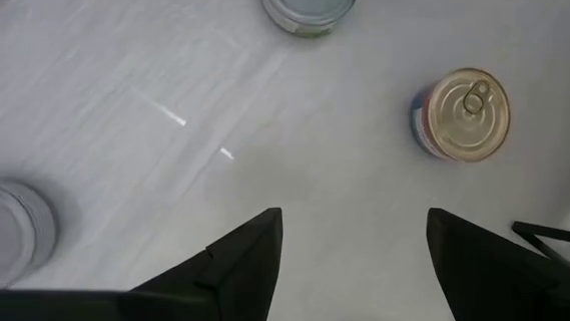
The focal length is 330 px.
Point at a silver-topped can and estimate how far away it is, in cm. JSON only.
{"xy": [459, 116], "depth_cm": 29.3}
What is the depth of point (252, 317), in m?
0.08
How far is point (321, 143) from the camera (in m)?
0.31
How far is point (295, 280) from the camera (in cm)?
30.8
